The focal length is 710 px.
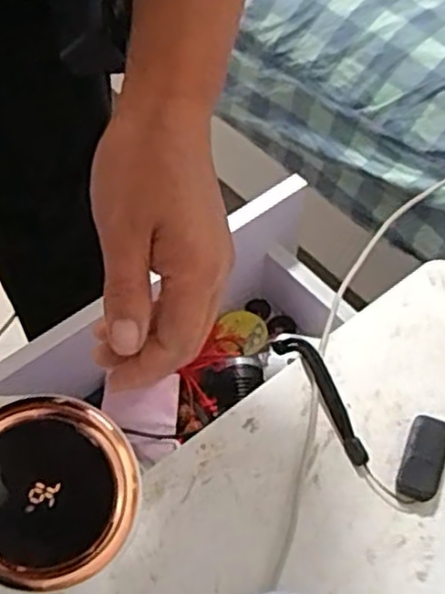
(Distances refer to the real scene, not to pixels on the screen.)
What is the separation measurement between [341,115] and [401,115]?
6.3 cm

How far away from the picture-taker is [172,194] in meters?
0.298

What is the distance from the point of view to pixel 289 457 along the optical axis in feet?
1.453

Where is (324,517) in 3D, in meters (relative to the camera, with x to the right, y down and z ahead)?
(0.062, 0.135, 0.425)

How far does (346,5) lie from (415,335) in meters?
0.353

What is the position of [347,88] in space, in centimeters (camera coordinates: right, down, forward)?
(11.2, -18.6, 68.2)

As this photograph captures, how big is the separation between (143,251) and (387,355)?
25.3 cm

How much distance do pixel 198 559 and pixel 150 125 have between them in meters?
0.246

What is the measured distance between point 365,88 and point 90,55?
372mm

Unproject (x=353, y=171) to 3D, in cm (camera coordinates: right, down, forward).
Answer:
(12.1, -11.5, 69.7)

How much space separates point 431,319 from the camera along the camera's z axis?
51.2 cm

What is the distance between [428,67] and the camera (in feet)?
2.147

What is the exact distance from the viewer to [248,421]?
456 mm

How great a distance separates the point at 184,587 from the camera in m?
0.393

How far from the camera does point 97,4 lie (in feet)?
1.145

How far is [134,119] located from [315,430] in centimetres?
24.1

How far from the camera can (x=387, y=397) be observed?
47.7 centimetres

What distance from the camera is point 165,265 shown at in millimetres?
301
